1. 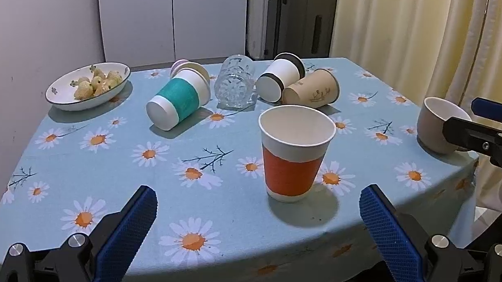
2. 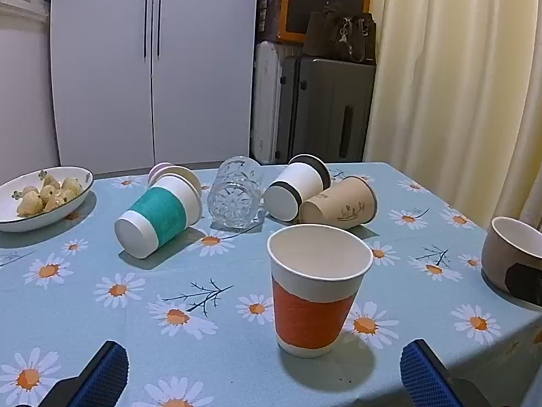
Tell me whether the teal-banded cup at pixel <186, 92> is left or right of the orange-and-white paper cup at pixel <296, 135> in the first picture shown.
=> left
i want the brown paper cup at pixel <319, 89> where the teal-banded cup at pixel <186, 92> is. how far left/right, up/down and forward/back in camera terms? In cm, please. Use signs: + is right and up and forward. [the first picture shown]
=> (-21.2, -1.1, -4.6)
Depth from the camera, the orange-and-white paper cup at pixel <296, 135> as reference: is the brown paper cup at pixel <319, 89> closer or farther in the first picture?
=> farther
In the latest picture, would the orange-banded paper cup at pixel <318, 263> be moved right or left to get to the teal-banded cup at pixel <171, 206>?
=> left
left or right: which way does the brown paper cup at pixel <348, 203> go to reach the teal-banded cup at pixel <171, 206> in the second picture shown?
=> left
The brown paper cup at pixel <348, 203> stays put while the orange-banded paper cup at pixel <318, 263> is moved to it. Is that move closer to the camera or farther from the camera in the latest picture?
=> farther
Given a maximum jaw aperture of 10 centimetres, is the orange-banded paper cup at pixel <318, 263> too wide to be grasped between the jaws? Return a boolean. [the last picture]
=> false
